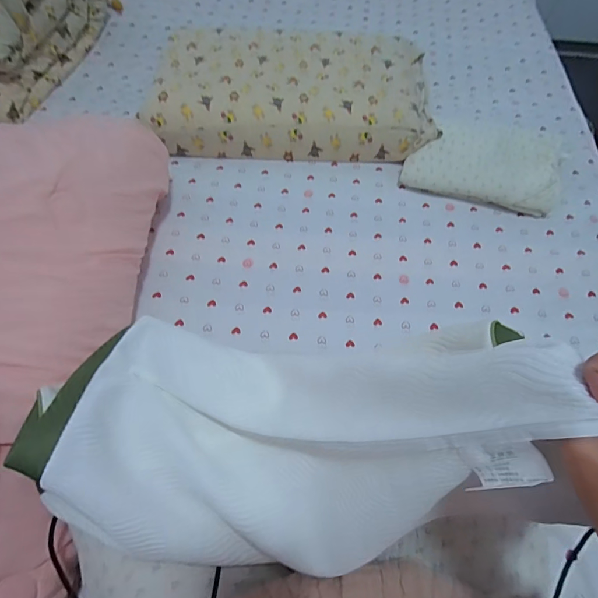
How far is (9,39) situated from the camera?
76.2cm

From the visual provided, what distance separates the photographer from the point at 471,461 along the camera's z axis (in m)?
0.255

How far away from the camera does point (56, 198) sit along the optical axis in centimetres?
50.2

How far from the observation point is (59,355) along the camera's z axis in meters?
0.462

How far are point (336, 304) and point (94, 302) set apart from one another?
0.379m

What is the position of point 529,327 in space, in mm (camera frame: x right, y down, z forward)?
(399, 49, 646)

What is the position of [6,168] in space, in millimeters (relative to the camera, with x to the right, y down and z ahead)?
(-405, -180, 516)

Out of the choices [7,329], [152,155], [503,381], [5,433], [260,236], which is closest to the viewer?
[503,381]

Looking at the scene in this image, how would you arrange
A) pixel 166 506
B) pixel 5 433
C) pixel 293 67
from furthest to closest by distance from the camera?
pixel 293 67 > pixel 5 433 > pixel 166 506

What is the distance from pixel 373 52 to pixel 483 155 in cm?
35.9

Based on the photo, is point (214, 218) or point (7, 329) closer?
point (7, 329)

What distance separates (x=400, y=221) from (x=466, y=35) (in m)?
0.689

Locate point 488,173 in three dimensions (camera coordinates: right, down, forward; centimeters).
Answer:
(36.7, -24.2, 72.3)

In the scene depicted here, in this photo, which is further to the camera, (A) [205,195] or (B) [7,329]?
(A) [205,195]

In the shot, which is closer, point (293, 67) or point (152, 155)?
point (152, 155)

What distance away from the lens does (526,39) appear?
1.014 meters

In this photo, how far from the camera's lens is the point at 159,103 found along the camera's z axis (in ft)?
2.435

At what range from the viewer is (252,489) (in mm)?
374

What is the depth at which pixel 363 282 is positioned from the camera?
686 millimetres

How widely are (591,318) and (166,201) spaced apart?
0.816 m

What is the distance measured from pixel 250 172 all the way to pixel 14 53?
0.548 m

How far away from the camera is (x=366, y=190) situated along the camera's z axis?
2.558 feet

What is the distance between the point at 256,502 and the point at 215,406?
0.357 feet
